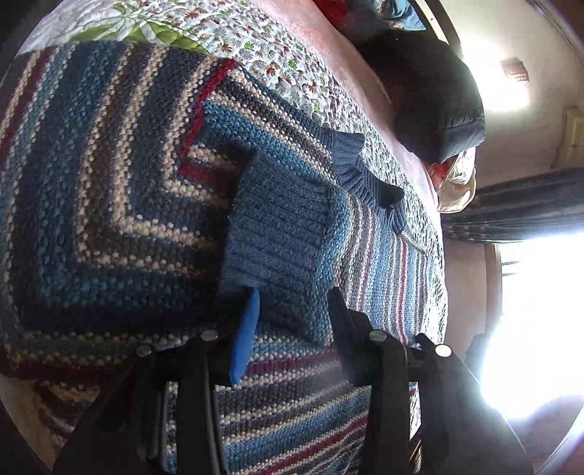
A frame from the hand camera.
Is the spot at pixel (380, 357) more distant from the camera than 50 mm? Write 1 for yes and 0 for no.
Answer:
1
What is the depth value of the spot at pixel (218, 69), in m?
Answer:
0.103 m.
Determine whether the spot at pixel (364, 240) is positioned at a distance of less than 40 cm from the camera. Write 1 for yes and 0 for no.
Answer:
1
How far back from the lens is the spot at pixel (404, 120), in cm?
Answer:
40.7 cm.
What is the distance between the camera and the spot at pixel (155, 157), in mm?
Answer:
86 mm.
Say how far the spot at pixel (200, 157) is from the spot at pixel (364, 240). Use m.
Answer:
0.155 m.
